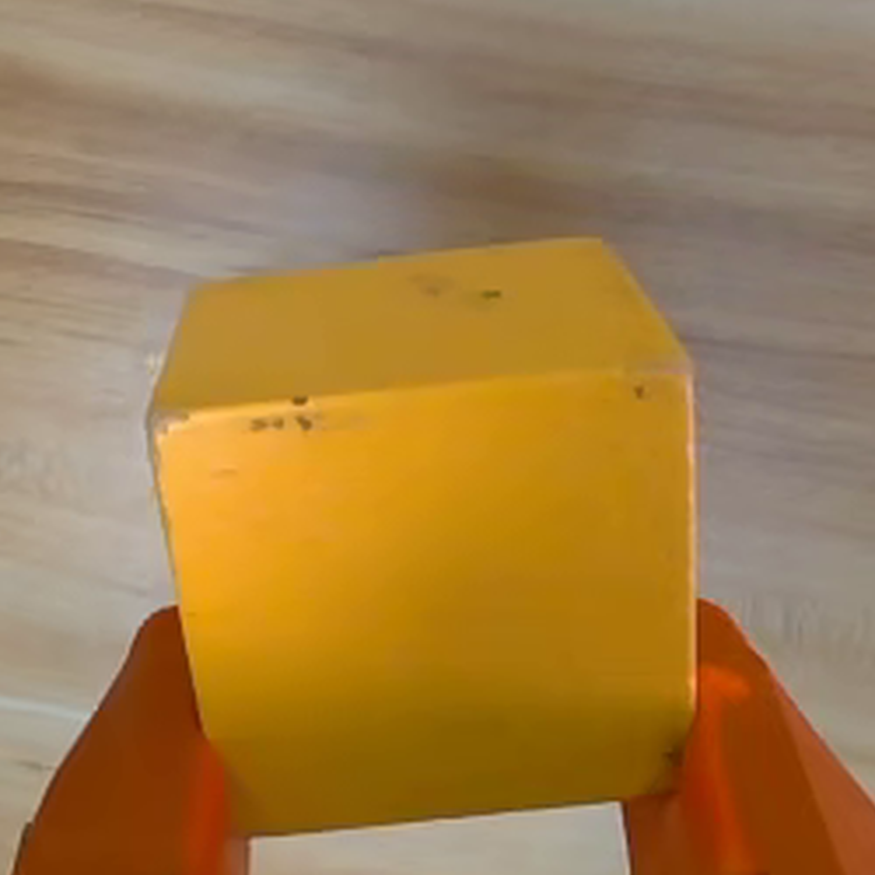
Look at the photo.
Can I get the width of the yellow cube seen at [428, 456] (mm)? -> 43 millimeters.
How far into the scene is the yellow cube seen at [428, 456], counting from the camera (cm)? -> 11.1 centimeters.
